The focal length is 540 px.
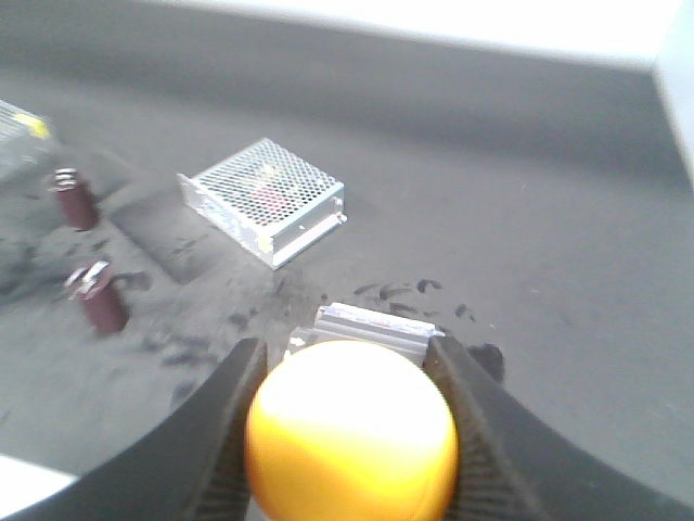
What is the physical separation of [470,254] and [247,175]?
0.222m

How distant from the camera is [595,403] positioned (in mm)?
394

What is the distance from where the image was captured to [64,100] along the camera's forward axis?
0.669 m

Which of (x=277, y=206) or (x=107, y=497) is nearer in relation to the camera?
(x=107, y=497)

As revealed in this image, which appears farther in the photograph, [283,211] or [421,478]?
[283,211]

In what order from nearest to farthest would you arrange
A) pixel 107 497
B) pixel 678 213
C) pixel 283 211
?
pixel 107 497 < pixel 283 211 < pixel 678 213

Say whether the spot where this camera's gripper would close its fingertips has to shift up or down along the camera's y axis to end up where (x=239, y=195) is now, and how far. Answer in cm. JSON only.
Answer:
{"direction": "up", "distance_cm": 7.4}

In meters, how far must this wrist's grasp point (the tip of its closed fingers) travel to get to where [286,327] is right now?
0.315

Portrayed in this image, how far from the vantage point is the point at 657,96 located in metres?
0.741

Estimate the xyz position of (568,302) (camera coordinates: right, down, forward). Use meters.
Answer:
(0.190, 0.050, 0.463)

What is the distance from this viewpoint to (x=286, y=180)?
50.8cm

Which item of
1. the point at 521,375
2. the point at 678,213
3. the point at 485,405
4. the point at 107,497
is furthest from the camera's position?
the point at 678,213

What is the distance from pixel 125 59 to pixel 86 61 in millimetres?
51

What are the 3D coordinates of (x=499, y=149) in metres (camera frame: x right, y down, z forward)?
(0.179, -0.111, 0.633)

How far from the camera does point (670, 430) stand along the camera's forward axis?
0.380 meters

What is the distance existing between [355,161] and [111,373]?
33.4 cm

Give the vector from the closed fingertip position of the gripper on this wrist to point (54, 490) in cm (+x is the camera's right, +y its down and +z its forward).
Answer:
(-16.6, 11.0, 18.7)

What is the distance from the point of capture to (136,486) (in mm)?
66

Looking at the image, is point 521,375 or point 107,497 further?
point 521,375

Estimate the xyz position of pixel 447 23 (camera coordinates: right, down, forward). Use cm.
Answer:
(15.1, -33.2, 81.2)

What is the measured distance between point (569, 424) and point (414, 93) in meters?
0.477

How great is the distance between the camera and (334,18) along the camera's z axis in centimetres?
84.9

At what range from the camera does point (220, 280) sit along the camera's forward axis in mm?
462

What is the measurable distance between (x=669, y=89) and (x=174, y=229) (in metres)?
0.650

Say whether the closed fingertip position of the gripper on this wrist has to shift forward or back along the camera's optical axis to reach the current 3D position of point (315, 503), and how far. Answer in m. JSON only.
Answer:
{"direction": "back", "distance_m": 0.031}

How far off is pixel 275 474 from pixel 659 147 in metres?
0.697

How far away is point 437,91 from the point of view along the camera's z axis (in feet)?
2.390
